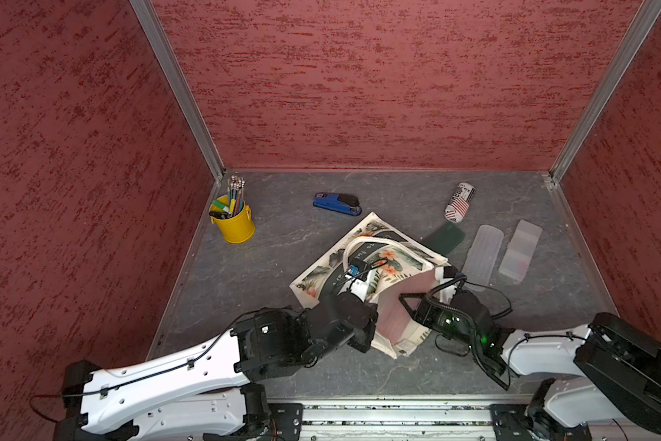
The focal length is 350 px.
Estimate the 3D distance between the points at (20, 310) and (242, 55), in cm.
71.2
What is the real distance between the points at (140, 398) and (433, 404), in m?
0.60
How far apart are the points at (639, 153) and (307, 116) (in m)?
0.91
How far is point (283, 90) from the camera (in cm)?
101.6
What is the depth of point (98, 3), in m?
0.72
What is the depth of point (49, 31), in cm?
60.9
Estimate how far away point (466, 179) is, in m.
1.22
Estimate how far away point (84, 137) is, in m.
0.69
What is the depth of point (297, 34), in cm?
89.0
